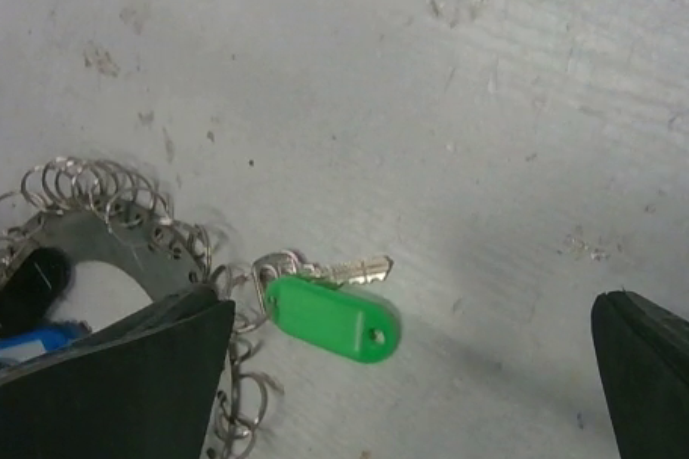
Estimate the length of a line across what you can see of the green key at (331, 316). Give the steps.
Real span ≈ 2.0 cm
Edges: (321, 346), (340, 291)
Apparent span = sqrt((340 - 321)^2 + (346 - 291)^2) = 58 px
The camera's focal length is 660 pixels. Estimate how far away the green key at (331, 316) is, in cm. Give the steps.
Distance = focal length * real span / apparent span = 660 * 2.0 / 58 = 22.8 cm
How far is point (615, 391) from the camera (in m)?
0.125
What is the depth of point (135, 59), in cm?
25.6
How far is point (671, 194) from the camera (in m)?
0.179
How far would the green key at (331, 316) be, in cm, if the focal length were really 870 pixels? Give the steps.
Distance = focal length * real span / apparent span = 870 * 2.0 / 58 = 30.0 cm
